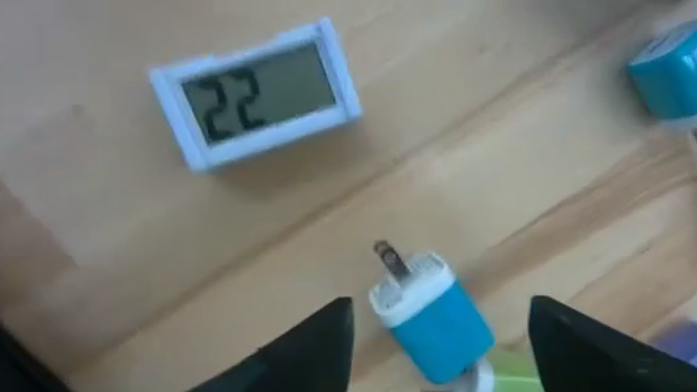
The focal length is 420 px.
**Question:** Is the blue-and-white charger block @ column 429, row 318 the wrong answer to 'which is more to the right in this image, the blue-and-white charger block @ column 429, row 318 or the small white digital clock @ column 256, row 90?'
**Answer:** No

**Question:** Of the two ends of the x-interval covering the small white digital clock @ column 256, row 90 and the blue-and-white charger block @ column 429, row 318, which, right or left, is set by the small white digital clock @ column 256, row 90?
**Answer:** Left

